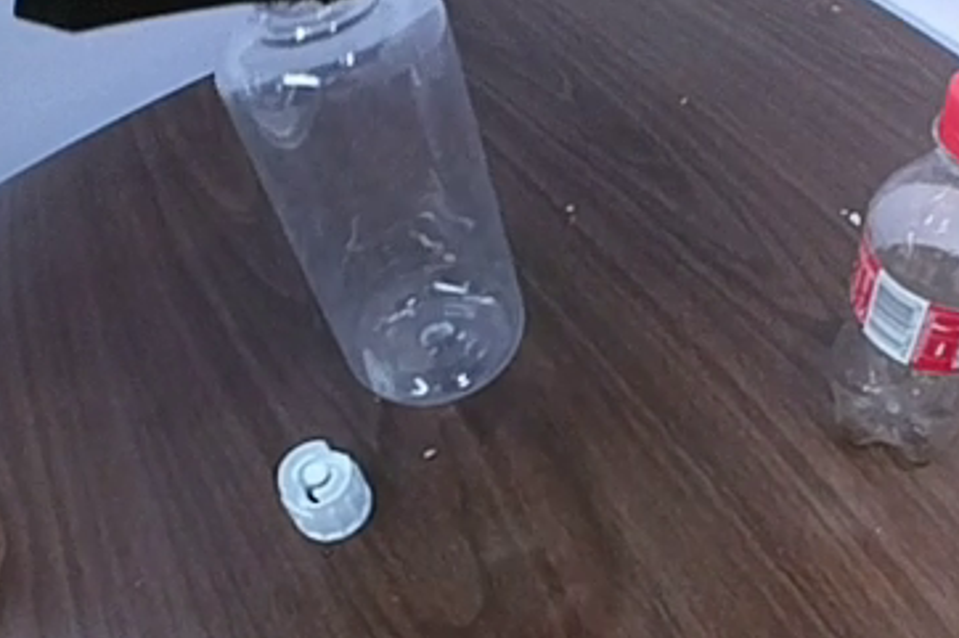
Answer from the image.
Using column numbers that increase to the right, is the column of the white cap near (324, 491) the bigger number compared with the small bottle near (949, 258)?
no
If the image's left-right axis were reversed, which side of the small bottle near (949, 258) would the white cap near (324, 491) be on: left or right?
right
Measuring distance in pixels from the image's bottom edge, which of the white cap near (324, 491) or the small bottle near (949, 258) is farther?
the small bottle
